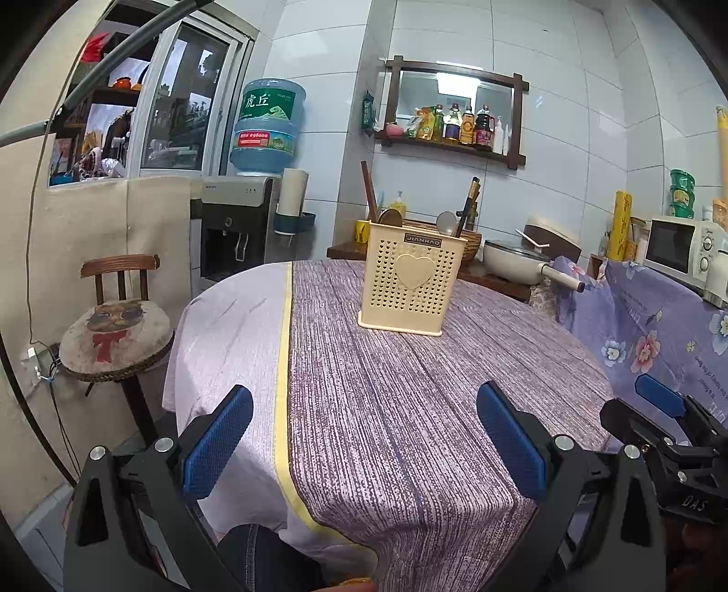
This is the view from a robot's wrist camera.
How far is the round worktop @ [409, 409] located from the cream utensil holder @ [411, 284]?
(a) 8.7cm
(b) 19.0cm
Answer: (b)
depth of the metal spoon @ [446, 223]
(a) 41.5cm
(b) 20.9cm
(c) 29.5cm
(d) 14.9cm
Answer: (a)
Is the round worktop @ [409, 409] in front of the cream utensil holder @ [411, 284], as seen from the camera?
(a) Yes
(b) No
Answer: (a)
Which is at less depth: the point at [129, 366] or the point at [318, 237]?
(a) the point at [129, 366]
(b) the point at [318, 237]
Answer: (a)
What distance separates the point at [243, 327] from the camera?
(a) 18.3cm
(b) 35.4cm
(c) 9.5cm
(d) 68.5cm
Answer: (b)
Say the depth of the point at [495, 108].
(a) 105.2cm
(b) 74.0cm
Answer: (a)
Can you tell how far the point at [488, 372] is from the camera?
(a) 65.7cm
(b) 8.5cm
(c) 16.8cm
(d) 33.2cm
Answer: (d)
What's the depth of the point at [359, 453] in this frame?
(a) 51.2cm
(b) 31.5cm
(c) 19.4cm
(d) 12.0cm
Answer: (c)
